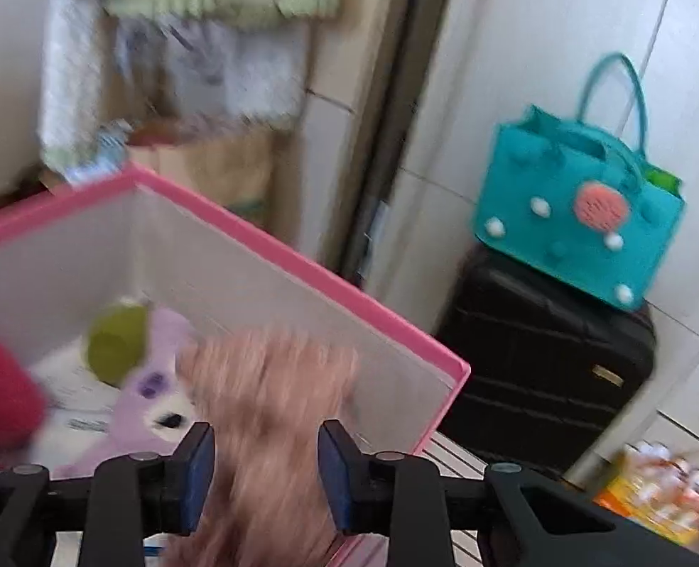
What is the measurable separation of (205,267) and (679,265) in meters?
0.882

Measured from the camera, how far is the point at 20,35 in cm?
109.6

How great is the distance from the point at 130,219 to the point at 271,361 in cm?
17.2

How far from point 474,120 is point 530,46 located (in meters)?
0.176

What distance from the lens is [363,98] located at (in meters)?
1.125

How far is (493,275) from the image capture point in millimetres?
788

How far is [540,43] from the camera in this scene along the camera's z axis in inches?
31.30

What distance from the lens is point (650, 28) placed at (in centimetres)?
68.9

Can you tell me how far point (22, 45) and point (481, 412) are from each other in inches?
55.58

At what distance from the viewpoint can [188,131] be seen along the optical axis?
107.0 cm

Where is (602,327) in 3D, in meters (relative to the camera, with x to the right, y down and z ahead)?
(0.389, 0.060, 0.745)

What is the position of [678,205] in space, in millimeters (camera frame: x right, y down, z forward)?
(473, -116, 643)

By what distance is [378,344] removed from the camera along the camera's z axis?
230 millimetres

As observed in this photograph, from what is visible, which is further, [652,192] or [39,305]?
[652,192]

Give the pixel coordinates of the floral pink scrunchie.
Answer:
[263, 428]

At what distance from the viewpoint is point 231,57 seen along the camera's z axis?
1080 millimetres

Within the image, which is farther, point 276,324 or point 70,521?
point 276,324

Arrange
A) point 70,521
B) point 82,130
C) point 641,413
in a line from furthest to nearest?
point 641,413 > point 82,130 > point 70,521
